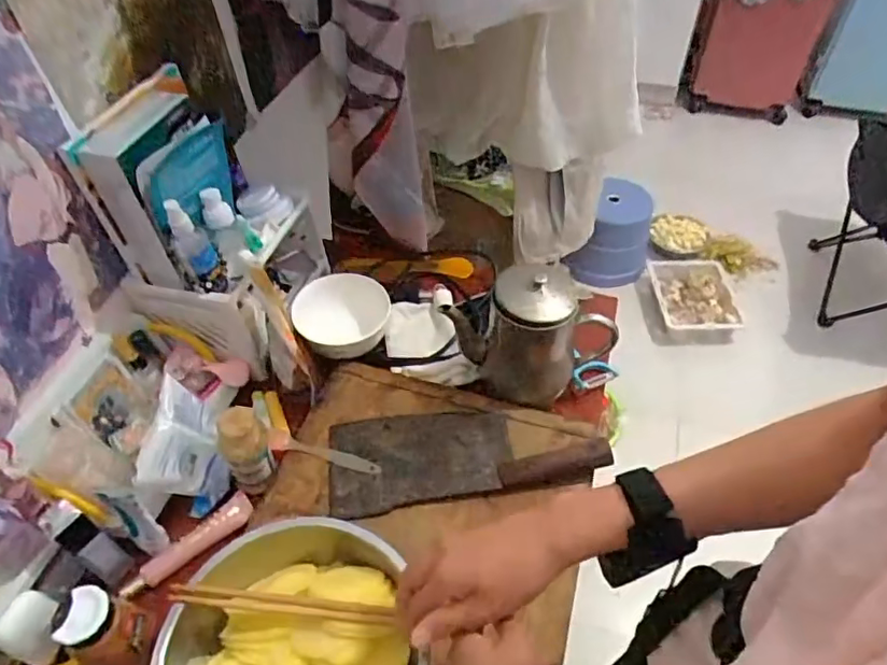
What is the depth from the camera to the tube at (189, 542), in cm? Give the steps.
Edges: (122, 598), (249, 499)
Physical size across the view ~ 17.1 cm
Size in pixels = sqrt((249 - 122)**2 + (598 - 499)**2) = 161 px
Focal length ~ 600 px
Depth = focal length * physical size / size in pixels = 600 * 17.1 / 161 = 63.7 cm
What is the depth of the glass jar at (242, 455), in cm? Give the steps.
Edges: (232, 406), (258, 494)
Physical size across the view ~ 10.0 cm
Size in pixels = sqrt((258 - 232)**2 + (494 - 406)**2) = 92 px
Depth = focal length * physical size / size in pixels = 600 * 10.0 / 92 = 65.2 cm
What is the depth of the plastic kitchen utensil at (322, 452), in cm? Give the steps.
Edges: (268, 437), (380, 472)
Physical size across the view ~ 13.4 cm
Size in pixels = sqrt((380 - 268)**2 + (472 - 437)**2) = 117 px
Depth = focal length * physical size / size in pixels = 600 * 13.4 / 117 = 68.7 cm
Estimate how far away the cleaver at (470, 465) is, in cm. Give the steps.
Edges: (328, 494), (609, 442)
Physical size across the view ~ 32.4 cm
Size in pixels = sqrt((609 - 328)**2 + (494 - 442)**2) = 286 px
Depth = focal length * physical size / size in pixels = 600 * 32.4 / 286 = 68.0 cm
